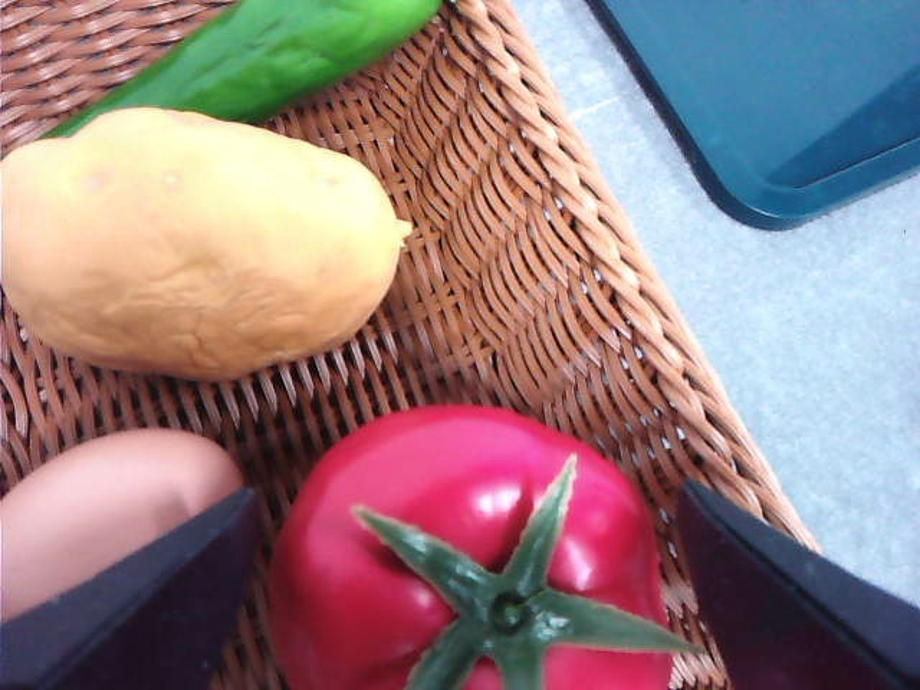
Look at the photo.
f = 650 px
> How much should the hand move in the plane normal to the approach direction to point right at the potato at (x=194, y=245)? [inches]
It's 2.4 in left and 1.6 in up in the gripper's frame.
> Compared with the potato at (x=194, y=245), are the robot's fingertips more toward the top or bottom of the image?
The robot's fingertips are closer to the bottom edge than the potato at (x=194, y=245).
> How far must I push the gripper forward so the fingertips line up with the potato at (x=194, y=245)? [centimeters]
About 3.5 cm.
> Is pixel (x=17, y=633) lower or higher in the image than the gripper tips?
In the image, pixel (x=17, y=633) appears lower than the gripper tips.
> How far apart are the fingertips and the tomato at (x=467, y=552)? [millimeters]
Looks like 11 mm.
